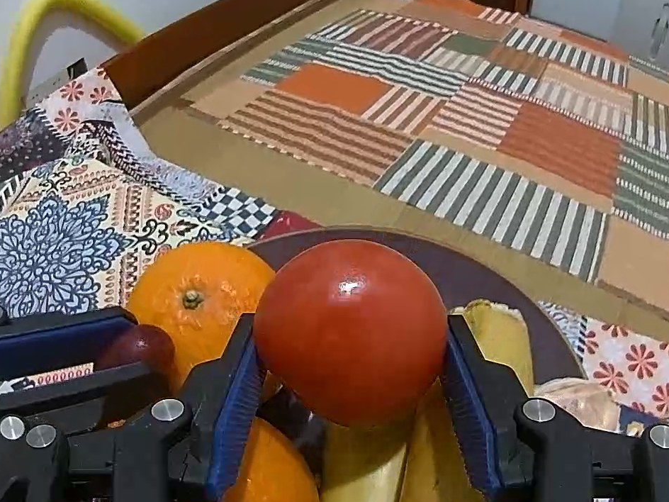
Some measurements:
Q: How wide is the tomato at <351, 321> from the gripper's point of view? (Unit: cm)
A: Best guess: 4.6 cm.
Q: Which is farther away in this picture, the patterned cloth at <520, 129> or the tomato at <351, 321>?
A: The patterned cloth lies farther out.
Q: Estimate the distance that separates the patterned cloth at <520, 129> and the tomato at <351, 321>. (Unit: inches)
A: 24.4 in
